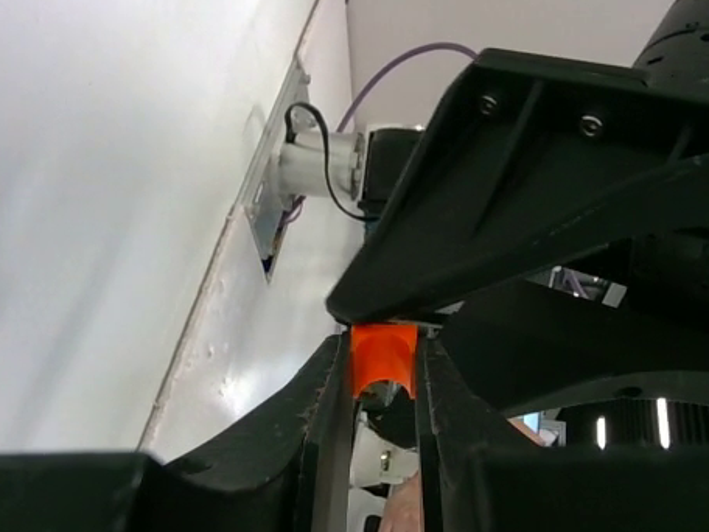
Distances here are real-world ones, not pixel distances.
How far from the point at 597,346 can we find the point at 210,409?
38.5cm

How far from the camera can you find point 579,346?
192 millimetres

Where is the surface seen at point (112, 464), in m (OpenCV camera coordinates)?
(-0.013, 0.011, 0.035)

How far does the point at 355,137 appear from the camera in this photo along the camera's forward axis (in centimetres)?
59.7

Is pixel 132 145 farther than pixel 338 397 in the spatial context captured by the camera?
Yes

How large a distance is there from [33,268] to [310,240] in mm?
502

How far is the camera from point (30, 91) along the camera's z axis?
0.273m

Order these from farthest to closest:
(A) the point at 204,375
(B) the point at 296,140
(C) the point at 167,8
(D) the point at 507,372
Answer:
(B) the point at 296,140
(A) the point at 204,375
(C) the point at 167,8
(D) the point at 507,372

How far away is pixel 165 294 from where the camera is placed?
420 mm

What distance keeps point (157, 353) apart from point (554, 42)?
0.642 metres

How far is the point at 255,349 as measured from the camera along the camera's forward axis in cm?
61.5

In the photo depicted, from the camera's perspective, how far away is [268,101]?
0.577 m

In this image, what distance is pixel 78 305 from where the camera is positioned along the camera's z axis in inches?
12.86

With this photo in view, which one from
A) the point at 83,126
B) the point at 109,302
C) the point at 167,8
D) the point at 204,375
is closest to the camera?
the point at 83,126

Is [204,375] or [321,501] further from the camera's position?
[204,375]

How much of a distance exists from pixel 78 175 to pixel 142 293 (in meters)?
0.097

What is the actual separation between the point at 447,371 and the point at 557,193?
60mm

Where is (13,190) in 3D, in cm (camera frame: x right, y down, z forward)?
(-14.4, -3.2, 27.1)

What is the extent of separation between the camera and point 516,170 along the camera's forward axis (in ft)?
0.508

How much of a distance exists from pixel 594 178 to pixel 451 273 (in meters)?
0.044

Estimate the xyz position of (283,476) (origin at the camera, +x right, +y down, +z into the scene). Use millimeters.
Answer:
(-7, 22, 65)

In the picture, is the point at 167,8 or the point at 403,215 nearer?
the point at 403,215

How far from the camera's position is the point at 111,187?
0.342 m
